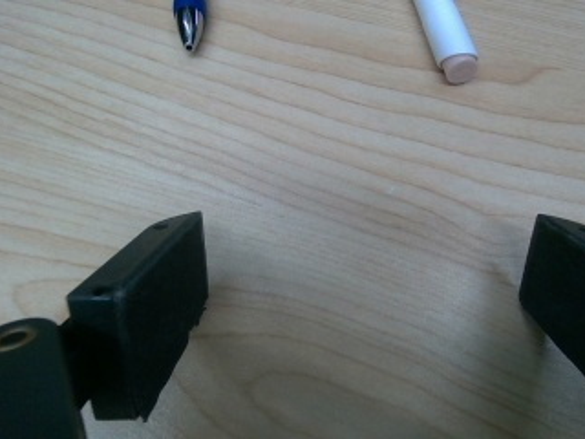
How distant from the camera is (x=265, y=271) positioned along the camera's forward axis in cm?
10.5

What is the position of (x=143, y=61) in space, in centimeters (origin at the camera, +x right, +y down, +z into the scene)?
(-5.3, -5.7, 14.6)

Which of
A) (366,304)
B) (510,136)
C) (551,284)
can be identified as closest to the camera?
(551,284)

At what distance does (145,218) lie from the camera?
0.12m

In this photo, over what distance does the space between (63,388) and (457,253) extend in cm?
9.0

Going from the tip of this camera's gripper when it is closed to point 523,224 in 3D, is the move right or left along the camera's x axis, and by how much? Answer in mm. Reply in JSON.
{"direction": "right", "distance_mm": 46}

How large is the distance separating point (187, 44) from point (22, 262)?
8.5cm

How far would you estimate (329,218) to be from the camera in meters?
0.11

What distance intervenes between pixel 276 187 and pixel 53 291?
2.54 inches

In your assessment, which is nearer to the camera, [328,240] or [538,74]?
[328,240]

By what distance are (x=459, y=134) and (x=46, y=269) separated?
125 millimetres

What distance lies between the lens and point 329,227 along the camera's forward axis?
0.11m

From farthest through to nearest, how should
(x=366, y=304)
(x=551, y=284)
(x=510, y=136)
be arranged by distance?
1. (x=510, y=136)
2. (x=366, y=304)
3. (x=551, y=284)

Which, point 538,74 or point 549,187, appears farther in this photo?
point 538,74

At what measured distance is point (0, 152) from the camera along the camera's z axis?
0.430 feet

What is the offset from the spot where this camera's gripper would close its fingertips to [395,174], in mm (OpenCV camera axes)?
(13, -22, 4)

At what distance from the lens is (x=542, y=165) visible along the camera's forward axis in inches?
4.47

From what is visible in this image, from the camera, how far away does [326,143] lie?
123 mm

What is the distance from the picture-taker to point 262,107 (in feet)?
0.43

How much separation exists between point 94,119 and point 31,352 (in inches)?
3.78

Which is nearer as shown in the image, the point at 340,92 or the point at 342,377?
the point at 342,377

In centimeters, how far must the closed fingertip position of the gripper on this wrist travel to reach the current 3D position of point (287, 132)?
4.3

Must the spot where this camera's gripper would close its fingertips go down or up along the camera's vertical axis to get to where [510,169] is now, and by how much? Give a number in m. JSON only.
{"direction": "up", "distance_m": 0.024}

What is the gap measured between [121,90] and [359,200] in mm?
91

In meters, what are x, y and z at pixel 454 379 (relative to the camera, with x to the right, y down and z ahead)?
(0.038, 0.037, 0.089)

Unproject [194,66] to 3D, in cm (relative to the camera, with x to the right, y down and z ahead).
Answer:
(-3.4, -5.4, 14.3)

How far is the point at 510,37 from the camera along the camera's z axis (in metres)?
0.14
